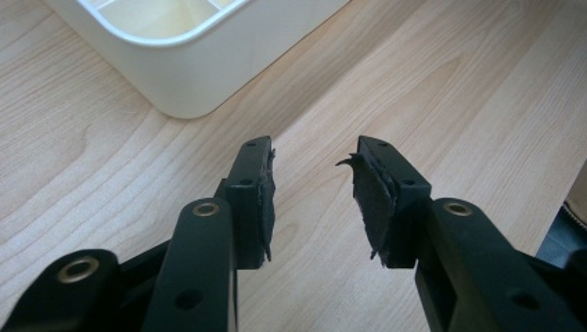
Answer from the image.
(1) Estimate the distance between the camera and the point at (150, 111).
Solution: approx. 191 mm
(2) Are the camera and the point at (230, 14) less than 65 mm apart?
Solution: nope
(3) Can you tell how far the point at (422, 145) is from the camera?
Solution: approx. 210 mm
(4) Depth order question: does the point at (388, 53) come after the point at (28, 103) going away from the camera?
Solution: yep
